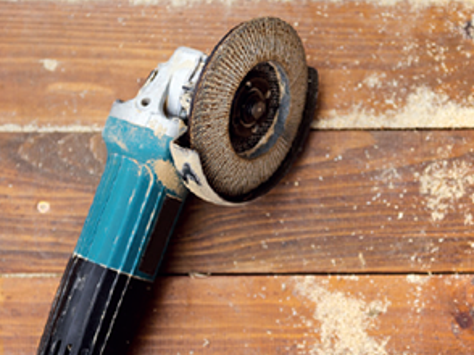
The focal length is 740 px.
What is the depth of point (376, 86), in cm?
56.8
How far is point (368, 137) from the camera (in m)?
0.57
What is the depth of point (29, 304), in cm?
56.5
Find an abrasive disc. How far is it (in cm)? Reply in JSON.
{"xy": [249, 105], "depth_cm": 50.4}
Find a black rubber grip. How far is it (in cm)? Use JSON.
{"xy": [86, 336], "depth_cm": 50.3}
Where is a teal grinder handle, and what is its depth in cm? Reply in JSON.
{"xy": [108, 271], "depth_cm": 50.3}
